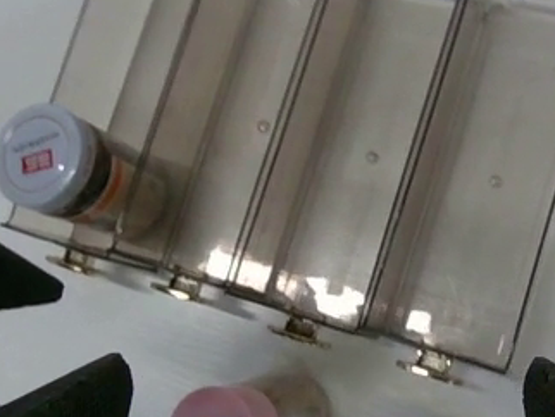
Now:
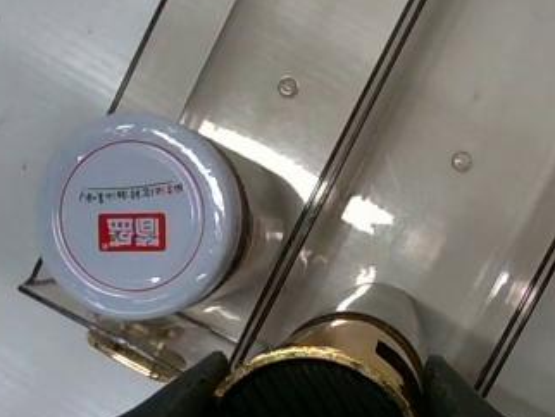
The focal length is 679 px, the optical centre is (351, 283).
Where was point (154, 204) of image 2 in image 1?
[47, 145]
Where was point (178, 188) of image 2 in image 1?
[58, 135]
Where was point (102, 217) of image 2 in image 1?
[22, 158]
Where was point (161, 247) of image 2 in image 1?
[50, 166]
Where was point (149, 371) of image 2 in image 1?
[80, 270]
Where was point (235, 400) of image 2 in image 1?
moved
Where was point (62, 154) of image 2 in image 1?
[5, 133]
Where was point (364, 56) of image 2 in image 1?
[201, 82]
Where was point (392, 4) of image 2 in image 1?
[213, 50]
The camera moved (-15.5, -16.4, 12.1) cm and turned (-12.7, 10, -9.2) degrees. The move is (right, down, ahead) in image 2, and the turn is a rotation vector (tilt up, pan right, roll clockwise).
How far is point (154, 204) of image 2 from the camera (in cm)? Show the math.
Match in image 1: (47, 145)
Lens distortion: small
Corrected for the turn = (47, 145) rotated by (12.7, -10, 9.2) degrees = (-99, -115)
Parallax in y = -115 - 204 = -319 px
Pixels from centre = -115 - 283 = -398 px
Depth = (focal length * move down - pixels from centre * move ahead) / parallax = (679 * (-16.4) - (-398) * 12.1) / (-319) = (-11135.6 - (-4815.8)) / (-319) = -6319.8 / (-319) = 19.8 cm
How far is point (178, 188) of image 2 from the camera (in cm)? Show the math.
Match in image 1: (58, 135)
Lens distortion: small
Corrected for the turn = (58, 135) rotated by (12.7, -10, 9.2) degrees = (-84, -125)
Parallax in y = -125 - 188 = -313 px
Pixels from centre = -125 - 283 = -408 px
Depth = (focal length * move down - pixels from centre * move ahead) / parallax = (679 * (-16.4) - (-408) * 12.1) / (-313) = (-11135.6 - (-4936.8)) / (-313) = -6198.8 / (-313) = 19.8 cm
